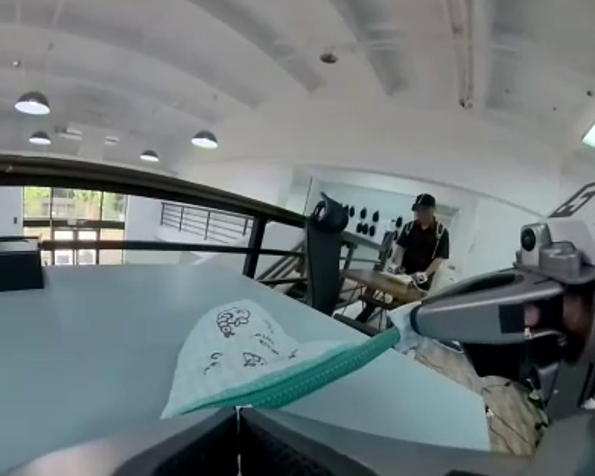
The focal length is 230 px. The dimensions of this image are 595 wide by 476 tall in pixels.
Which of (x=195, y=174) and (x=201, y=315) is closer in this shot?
(x=201, y=315)

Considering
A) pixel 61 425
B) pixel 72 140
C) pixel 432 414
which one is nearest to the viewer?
pixel 61 425

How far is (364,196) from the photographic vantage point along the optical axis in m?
5.183

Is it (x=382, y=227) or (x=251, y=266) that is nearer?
(x=251, y=266)

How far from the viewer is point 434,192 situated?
153.53 inches

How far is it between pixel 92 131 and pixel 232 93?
10.891 feet

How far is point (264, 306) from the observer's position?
49.8cm

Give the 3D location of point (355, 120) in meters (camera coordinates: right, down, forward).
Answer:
(1.069, -2.093, 4.185)

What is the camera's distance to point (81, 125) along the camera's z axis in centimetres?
372.0

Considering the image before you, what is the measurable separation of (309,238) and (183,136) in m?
6.043

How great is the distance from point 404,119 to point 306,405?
177.54 inches

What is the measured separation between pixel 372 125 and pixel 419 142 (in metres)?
0.838

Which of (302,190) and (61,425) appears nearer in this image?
(61,425)

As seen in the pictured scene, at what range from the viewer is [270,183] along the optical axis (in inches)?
202.23

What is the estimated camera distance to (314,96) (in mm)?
4559

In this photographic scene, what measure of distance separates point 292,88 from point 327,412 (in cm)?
529.7

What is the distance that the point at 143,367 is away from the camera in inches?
7.40

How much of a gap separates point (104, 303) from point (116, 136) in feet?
21.123

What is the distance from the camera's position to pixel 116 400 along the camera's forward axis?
13.0cm

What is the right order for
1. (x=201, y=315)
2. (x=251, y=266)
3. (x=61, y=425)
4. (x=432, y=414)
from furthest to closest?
(x=251, y=266) → (x=201, y=315) → (x=432, y=414) → (x=61, y=425)

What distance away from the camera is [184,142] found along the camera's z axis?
18.893 feet

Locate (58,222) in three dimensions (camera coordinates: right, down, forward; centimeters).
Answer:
(-560.9, -76.3, 382.1)

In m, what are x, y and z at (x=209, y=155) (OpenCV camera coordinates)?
(-2.231, -2.279, 5.899)
